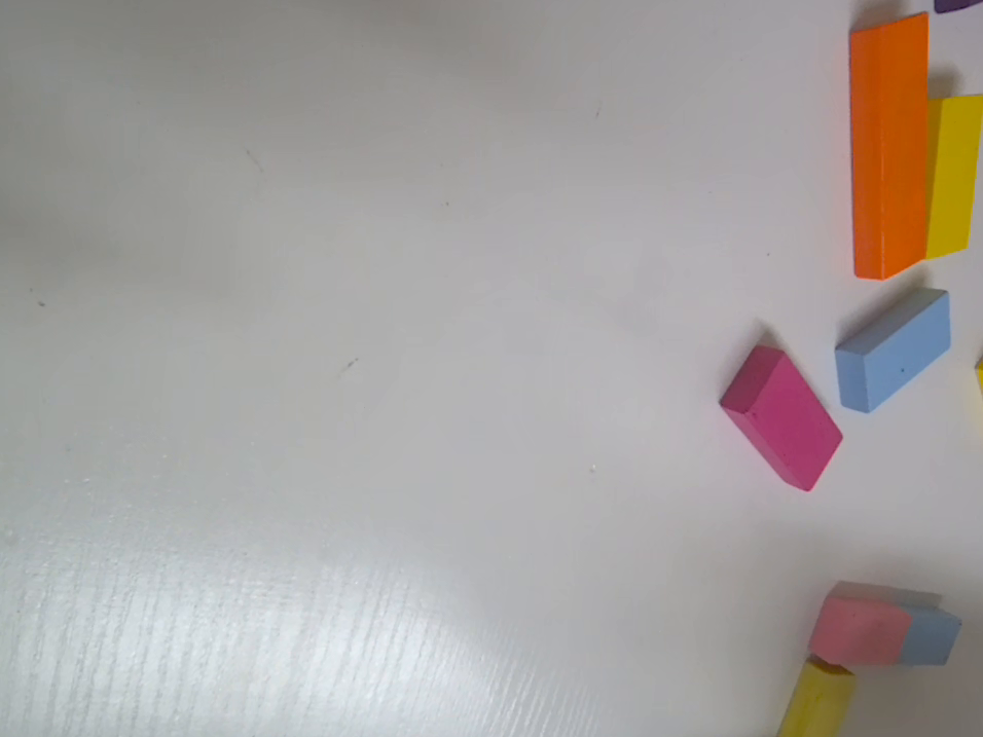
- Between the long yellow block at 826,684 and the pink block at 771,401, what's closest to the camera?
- The pink block
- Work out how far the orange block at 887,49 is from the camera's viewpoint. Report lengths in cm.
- 25.4 centimeters
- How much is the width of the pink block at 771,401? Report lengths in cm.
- 3.3 centimeters
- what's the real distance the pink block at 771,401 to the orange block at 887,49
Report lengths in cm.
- 12.8 centimeters
